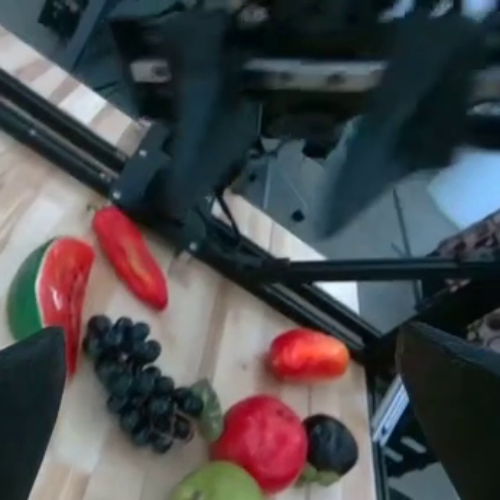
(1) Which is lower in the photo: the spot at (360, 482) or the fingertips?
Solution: the spot at (360, 482)
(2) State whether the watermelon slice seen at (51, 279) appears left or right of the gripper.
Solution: left
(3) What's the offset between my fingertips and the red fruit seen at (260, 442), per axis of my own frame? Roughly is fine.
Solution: 5 cm right, 22 cm down and 22 cm forward
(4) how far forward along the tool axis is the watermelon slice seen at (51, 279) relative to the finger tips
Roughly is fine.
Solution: about 27 cm
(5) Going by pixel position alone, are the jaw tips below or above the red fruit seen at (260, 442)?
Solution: above
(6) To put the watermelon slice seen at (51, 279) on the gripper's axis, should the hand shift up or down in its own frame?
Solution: down
